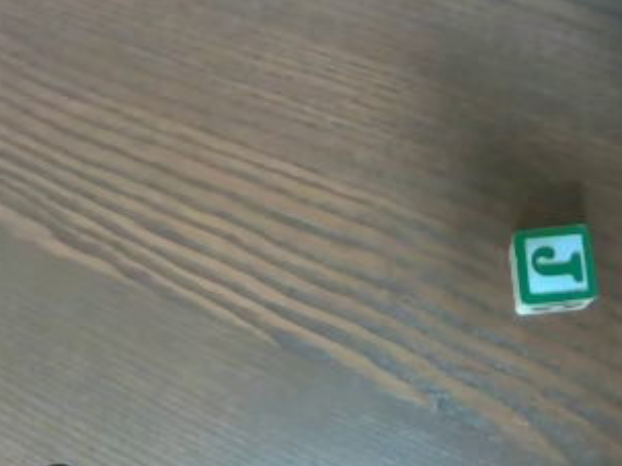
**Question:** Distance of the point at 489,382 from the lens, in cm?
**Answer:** 27.6 cm, roughly.

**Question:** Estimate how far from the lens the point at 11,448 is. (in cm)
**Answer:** 32.2 cm, roughly.

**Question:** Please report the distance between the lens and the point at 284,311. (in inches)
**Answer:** 12.1 in from the camera.

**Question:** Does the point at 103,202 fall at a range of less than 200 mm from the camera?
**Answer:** No

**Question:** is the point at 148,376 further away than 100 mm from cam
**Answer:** Yes

